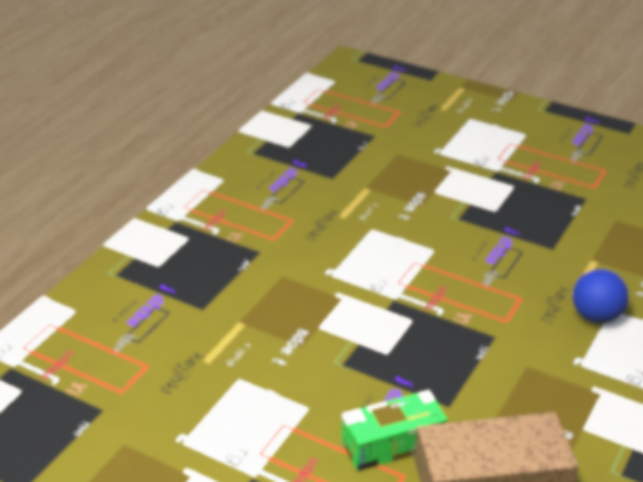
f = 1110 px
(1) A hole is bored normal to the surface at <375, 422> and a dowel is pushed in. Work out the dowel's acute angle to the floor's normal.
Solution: 0 degrees.
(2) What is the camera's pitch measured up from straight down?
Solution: 53 degrees.
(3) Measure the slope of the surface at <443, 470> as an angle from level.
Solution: 1 degree.
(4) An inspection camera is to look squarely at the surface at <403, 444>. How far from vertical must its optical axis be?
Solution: 90 degrees.
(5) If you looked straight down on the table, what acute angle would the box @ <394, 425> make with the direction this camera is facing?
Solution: 69 degrees.
